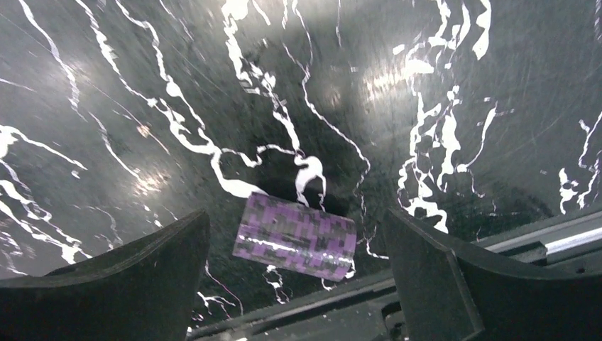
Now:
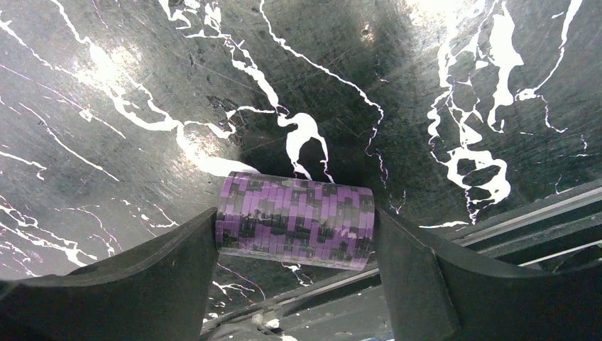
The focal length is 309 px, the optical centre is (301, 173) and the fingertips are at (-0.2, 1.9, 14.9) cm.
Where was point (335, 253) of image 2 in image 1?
[325, 262]
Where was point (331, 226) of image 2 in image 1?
[325, 240]
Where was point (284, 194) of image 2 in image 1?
[293, 212]
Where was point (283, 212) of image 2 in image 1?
[292, 225]
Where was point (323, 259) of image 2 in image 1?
[315, 266]
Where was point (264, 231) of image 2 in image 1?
[276, 238]
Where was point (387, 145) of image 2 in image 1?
[369, 190]
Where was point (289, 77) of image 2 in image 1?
[311, 131]
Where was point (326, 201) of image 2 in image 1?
[323, 222]
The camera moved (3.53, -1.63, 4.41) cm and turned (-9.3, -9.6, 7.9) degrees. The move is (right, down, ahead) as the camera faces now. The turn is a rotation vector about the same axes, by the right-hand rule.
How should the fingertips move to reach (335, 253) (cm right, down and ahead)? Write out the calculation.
Same point in image 1: (325, 262)
Lens distortion: small
Corrected for the turn = (325, 262) rotated by (9.3, 9.6, -7.9) degrees = (385, 204)
Disparity in x = 385 - 335 = 50 px
Pixels from centre = 385 - 301 = 84 px
Depth = (focal length × move right - pixels from centre × move ahead) / disparity = (309 × 3.53 - 84 × 4.41) / 50 = (1090.77 - 370.44) / 50 = 720.33 / 50 = 14.4 cm
Right of the camera = (x - centre x) × depth / focal length = (335 - 301) × 14.4 / 309 = 1.6 cm
Down from the camera = (y - centre y) × depth / focal length = (253 - 173) × 14.4 / 309 = 3.7 cm
Offset = (right, down, depth) - fingertips = (1.6, 3.7, 14.4) - (-0.2, 1.9, 14.9) = (1.8, 1.8, -0.5) cm
Between the fingers? yes
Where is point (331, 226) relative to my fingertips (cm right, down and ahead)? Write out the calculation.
Same point in image 1: (325, 240)
Lens distortion: small
Corrected for the turn = (325, 240) rotated by (9.3, 9.6, -7.9) degrees = (383, 183)
Disparity in x = 383 - 331 = 52 px
Pixels from centre = 383 - 301 = 82 px
Depth = (focal length × move right - pixels from centre × move ahead) / disparity = (309 × 3.53 - 82 × 4.41) / 52 = (1090.77 - 361.62) / 52 = 729.15 / 52 = 14.0 cm
Right of the camera = (x - centre x) × depth / focal length = (331 - 301) × 14.0 / 309 = 1.4 cm
Down from the camera = (y - centre y) × depth / focal length = (226 - 173) × 14.0 / 309 = 2.4 cm
Offset = (right, down, depth) - fingertips = (1.4, 2.4, 14.0) - (-0.2, 1.9, 14.9) = (1.6, 0.5, -0.9) cm
Between the fingers? yes
